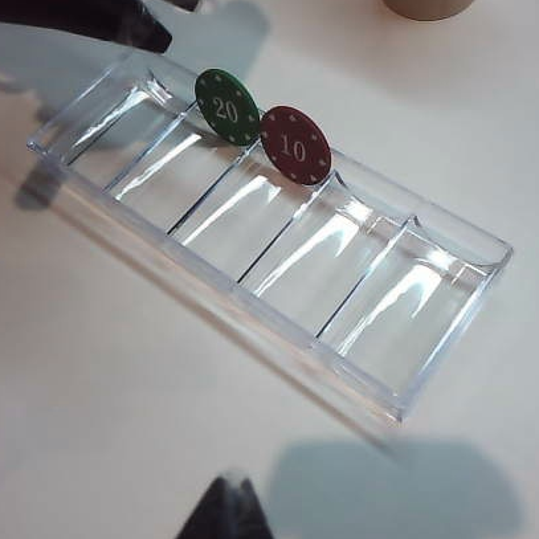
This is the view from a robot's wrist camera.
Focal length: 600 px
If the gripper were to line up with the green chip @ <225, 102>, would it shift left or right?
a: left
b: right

a

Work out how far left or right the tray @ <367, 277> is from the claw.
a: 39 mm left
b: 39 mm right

b

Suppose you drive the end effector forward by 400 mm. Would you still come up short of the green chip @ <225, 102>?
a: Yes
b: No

b

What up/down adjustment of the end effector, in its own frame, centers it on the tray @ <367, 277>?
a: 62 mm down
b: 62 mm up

a

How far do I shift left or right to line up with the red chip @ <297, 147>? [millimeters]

9 mm right

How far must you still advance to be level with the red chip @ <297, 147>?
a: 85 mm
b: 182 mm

b

